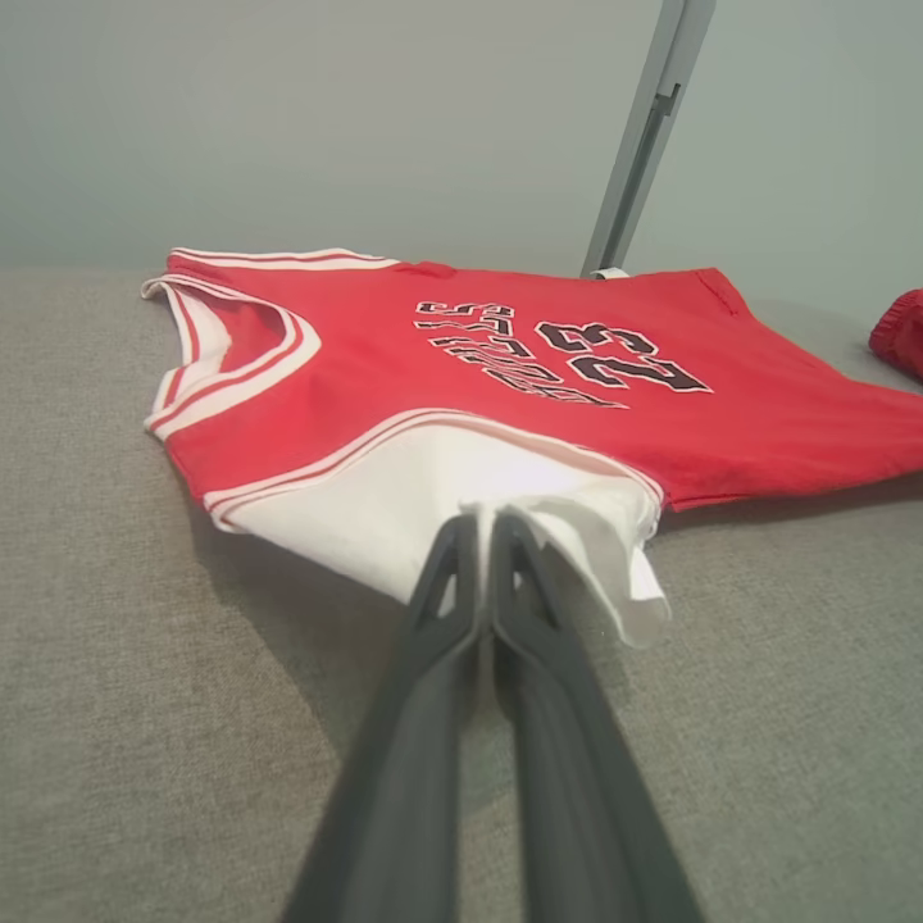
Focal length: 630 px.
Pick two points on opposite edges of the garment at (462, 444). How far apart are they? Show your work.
Real span: about 35.4 cm
Edge pixels: (151, 428), (920, 468)
Span in the image = sqrt((920 - 151)^2 + (468 - 428)^2) = 770 px
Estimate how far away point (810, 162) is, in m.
0.867
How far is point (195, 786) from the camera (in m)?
0.151
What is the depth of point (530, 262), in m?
0.810
